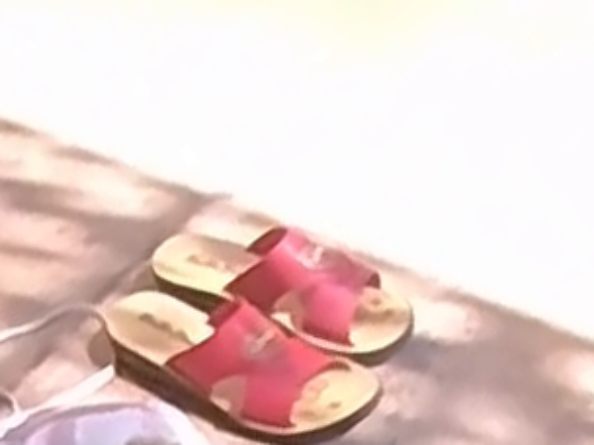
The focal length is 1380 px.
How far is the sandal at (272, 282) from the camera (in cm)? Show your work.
Edge pixels: (163, 241), (412, 331)
Physical size ≈ 21.7 cm
Apparent size = √((412 - 163)² + (331 - 241)²) = 265 px
Distance from the camera = focal length · physical size / apparent size = 1380 · 21.7 / 265 = 113.0 cm
